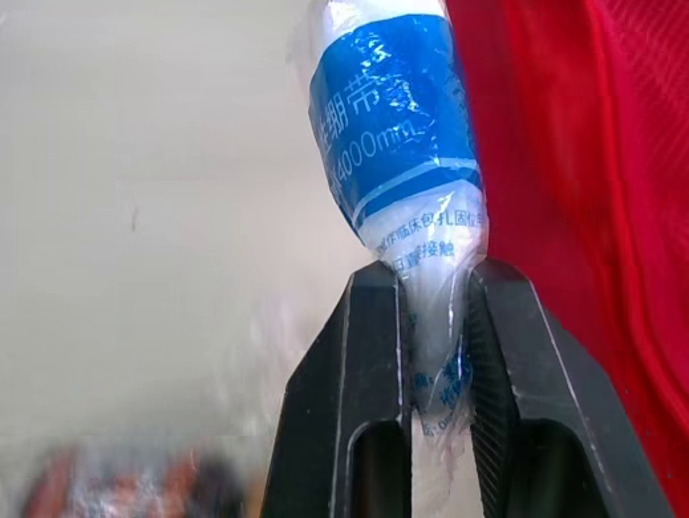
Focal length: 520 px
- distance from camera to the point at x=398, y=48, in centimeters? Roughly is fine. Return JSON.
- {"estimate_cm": 9}
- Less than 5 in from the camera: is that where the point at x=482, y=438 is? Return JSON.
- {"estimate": true}
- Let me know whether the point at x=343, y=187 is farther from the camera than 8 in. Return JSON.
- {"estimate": false}
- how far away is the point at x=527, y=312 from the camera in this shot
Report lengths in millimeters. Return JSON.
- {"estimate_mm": 72}
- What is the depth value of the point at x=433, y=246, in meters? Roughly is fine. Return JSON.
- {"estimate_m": 0.08}
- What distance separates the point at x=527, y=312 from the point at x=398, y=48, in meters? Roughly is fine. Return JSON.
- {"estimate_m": 0.05}
